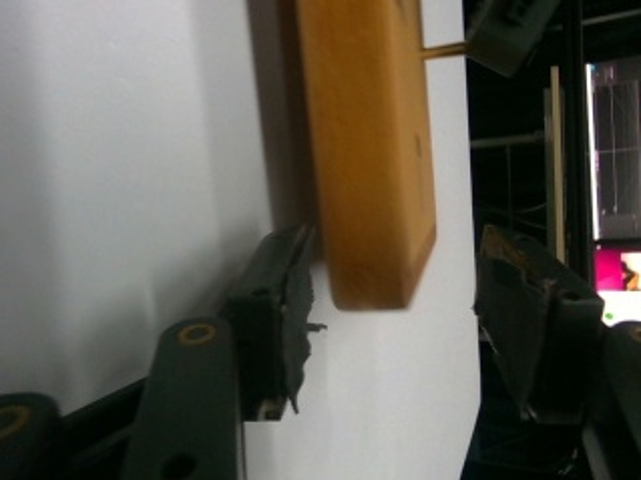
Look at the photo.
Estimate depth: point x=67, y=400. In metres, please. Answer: The depth is 0.066 m.
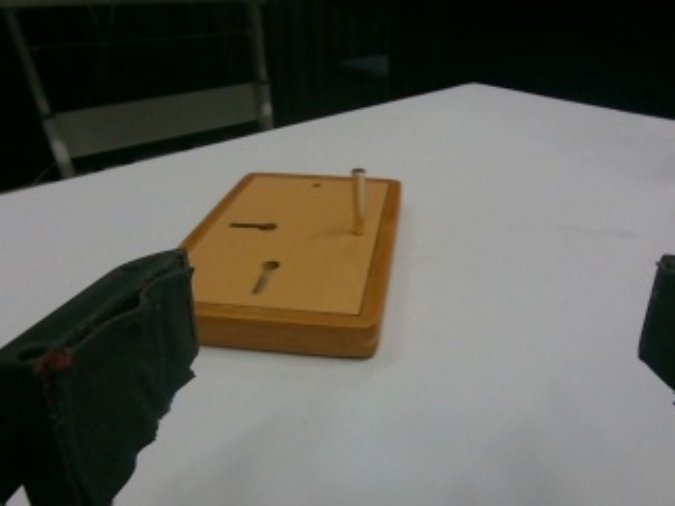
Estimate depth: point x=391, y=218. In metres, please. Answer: The depth is 0.279 m.
